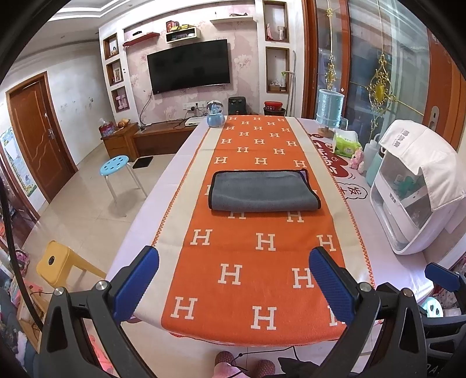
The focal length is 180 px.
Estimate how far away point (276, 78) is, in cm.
185.6
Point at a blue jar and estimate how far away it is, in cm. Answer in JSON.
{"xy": [329, 109], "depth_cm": 71.2}
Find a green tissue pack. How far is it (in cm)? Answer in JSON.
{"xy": [345, 144], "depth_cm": 64.1}
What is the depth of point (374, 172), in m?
0.479
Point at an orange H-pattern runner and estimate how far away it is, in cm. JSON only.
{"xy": [262, 261], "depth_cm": 35.7}
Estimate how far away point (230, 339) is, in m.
0.243
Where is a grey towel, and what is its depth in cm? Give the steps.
Pixel: (262, 190)
Endpoints: (208, 192), (312, 190)
Apparent span = √((312 - 208)² + (192 - 190)²) = 104 px
Actual span ≈ 29.7 cm
Distance = focal length × actual span / apparent span = 180 × 29.7 / 104 = 51.4 cm
